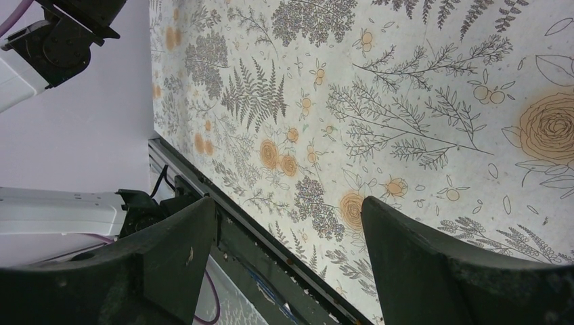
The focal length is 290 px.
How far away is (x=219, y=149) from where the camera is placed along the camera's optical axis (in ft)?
1.623

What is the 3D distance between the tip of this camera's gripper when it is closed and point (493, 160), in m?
0.151

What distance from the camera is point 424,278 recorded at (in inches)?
3.15

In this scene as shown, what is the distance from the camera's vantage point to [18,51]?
325 mm

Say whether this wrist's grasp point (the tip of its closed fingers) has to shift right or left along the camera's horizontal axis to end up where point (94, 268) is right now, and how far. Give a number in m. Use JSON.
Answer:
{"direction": "left", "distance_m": 0.039}

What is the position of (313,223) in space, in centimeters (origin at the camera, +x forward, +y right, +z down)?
(34.8, 2.8, 6.8)

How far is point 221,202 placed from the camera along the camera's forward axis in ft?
1.728

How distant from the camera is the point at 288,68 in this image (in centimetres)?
33.6

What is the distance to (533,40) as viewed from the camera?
17.4cm

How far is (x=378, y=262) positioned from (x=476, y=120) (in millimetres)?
144

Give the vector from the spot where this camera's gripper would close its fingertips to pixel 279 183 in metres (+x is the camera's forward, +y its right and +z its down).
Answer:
(0.237, -0.013, 0.005)

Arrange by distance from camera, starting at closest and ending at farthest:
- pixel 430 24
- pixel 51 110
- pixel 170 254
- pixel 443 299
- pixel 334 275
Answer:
pixel 443 299 → pixel 170 254 → pixel 430 24 → pixel 334 275 → pixel 51 110

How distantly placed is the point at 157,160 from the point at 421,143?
694 millimetres

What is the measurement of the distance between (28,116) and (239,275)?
559 millimetres

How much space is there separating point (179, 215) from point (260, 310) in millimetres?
418

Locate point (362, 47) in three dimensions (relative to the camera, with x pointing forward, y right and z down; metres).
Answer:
(0.261, 0.065, -0.106)

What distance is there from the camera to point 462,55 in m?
0.203

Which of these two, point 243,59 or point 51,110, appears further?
point 51,110

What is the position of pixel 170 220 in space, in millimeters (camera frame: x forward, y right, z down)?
(108, -44, 20)

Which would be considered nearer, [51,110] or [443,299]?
[443,299]

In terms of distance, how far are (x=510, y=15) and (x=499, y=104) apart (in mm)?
54

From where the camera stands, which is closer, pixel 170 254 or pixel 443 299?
pixel 443 299

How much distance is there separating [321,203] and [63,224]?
37.4 cm

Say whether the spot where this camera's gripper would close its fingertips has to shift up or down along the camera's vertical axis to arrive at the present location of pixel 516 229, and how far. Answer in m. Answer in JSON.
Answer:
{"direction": "down", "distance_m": 0.025}

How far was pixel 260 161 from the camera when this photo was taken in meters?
0.410

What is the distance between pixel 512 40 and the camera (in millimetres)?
181

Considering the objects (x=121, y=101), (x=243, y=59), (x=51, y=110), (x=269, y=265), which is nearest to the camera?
(x=243, y=59)
